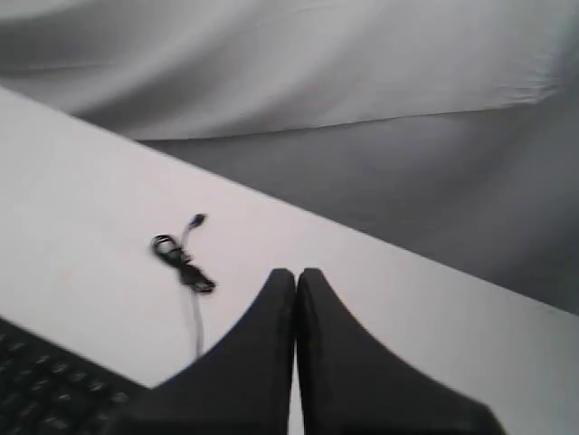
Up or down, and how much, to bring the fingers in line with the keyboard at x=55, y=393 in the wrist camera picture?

199 millimeters down

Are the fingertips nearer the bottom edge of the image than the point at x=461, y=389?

No

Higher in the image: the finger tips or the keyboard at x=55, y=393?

The finger tips

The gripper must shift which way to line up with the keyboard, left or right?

Left

